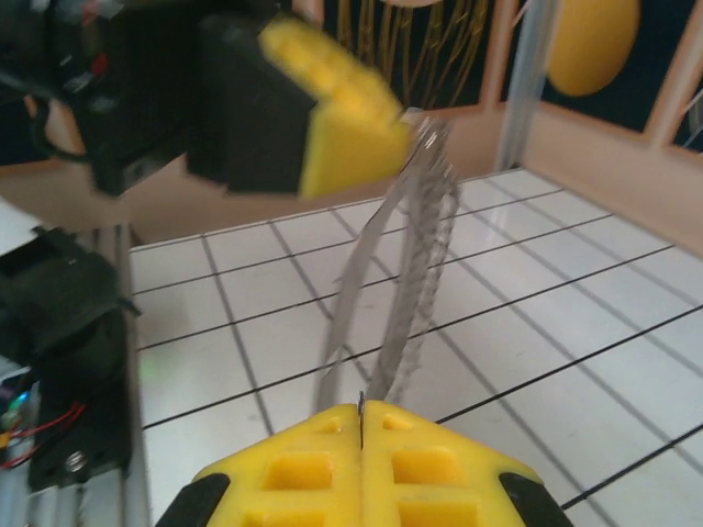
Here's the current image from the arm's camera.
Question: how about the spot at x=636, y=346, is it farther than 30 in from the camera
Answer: no

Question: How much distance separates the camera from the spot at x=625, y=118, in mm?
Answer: 672 mm

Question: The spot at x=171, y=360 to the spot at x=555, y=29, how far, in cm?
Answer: 80.0 cm

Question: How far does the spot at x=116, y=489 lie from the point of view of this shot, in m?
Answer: 0.326 m

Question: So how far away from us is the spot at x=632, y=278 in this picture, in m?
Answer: 0.544 m

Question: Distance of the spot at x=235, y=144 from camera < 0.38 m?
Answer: yes

